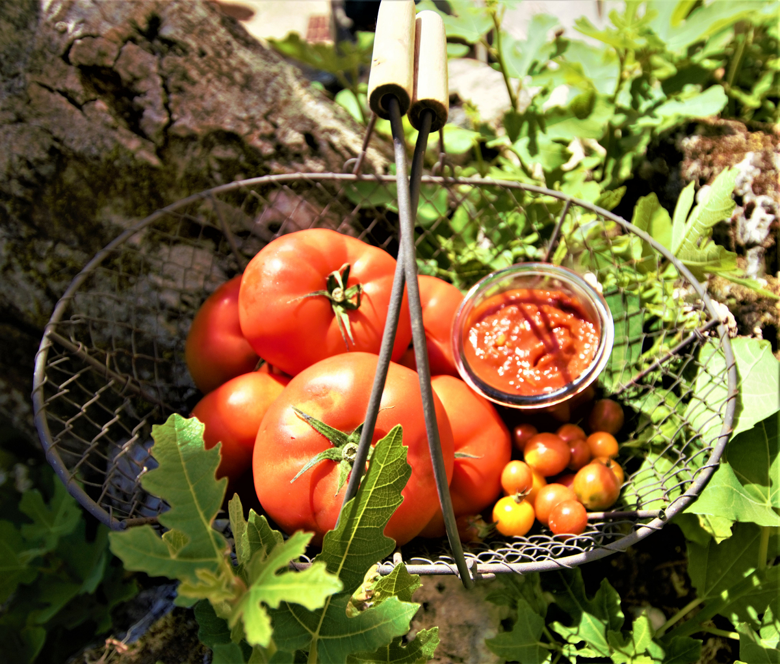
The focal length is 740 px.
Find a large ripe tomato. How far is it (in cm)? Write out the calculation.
Position in the image: (342, 413)
Endpoints: (255, 475), (444, 410)
Span in pixels = sqrt((444 - 255)^2 + (475 - 410)^2) = 200 px
Actual span: about 9.0 cm
Distance from the camera = focal length * actual span / span in pixels = 740 * 9.0 / 200 = 33.3 cm
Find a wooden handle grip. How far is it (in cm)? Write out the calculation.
Position in the image: (430, 71)
Endpoints: (430, 12), (430, 130)
Span in pixels = 130 - 12 = 118 px
Actual span: about 4.9 cm
Distance from the camera = focal length * actual span / span in pixels = 740 * 4.9 / 118 = 30.7 cm
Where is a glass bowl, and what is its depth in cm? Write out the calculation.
Position in the image: (532, 283)
Endpoints: (452, 343), (611, 315)
Span in pixels = sqrt((611 - 452)^2 + (343 - 315)^2) = 161 px
Actual span: about 8.7 cm
Distance from the camera = focal length * actual span / span in pixels = 740 * 8.7 / 161 = 40.0 cm
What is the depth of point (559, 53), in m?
0.49
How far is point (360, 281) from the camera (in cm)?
39.0
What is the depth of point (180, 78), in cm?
45.6
